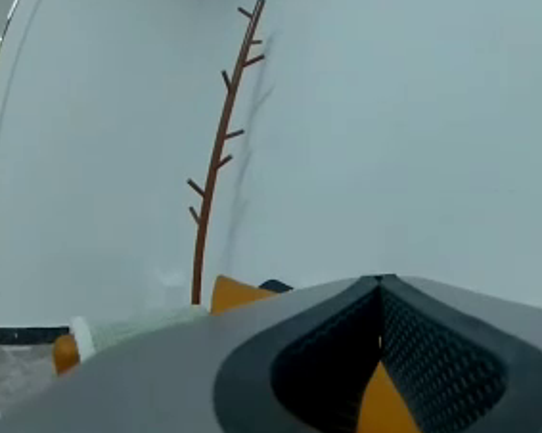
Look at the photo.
What's farther from the viewpoint: the spot at pixel (426, 64) or the bare branch-like stand located at (221, 140)? Answer in a sentence. Not visible? Then just say "n/a". In this photo, of the spot at pixel (426, 64) and the bare branch-like stand located at (221, 140), the more distant one is the bare branch-like stand located at (221, 140).
How far does the camera sit from the spot at pixel (357, 98)? A rough figure will do. Answer in a sentence. The spot at pixel (357, 98) appears at a camera distance of 801 millimetres.
